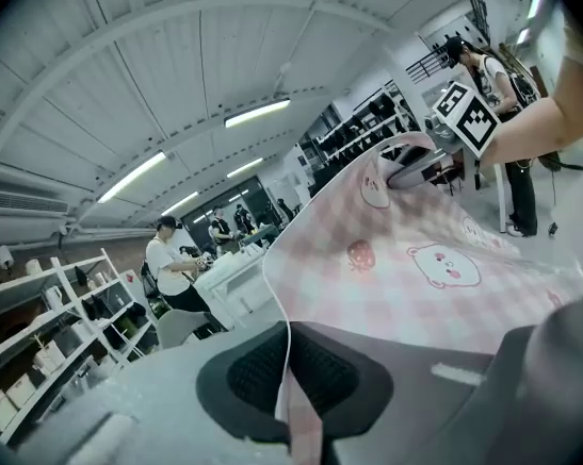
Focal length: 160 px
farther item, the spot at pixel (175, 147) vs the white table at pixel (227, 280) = The spot at pixel (175, 147)
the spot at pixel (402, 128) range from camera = 194 cm
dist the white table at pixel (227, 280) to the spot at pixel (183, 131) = 253 cm
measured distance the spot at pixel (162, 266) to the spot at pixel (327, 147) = 383 cm
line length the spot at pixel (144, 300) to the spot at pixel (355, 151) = 486 cm
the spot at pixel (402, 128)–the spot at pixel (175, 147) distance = 350 cm
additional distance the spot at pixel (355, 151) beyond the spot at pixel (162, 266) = 171 cm
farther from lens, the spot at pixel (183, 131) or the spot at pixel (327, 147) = The spot at pixel (327, 147)
